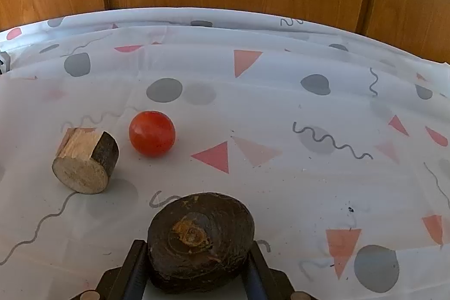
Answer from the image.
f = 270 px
Working up from the photo's lower edge, would the dark brown fruit seen at (200, 241) be met later than the red tomato seen at (152, 134)? no
Drag the red tomato seen at (152, 134) horizontally toward the nearest side edge of the frame. Which of its sides is at the back, right or left? right
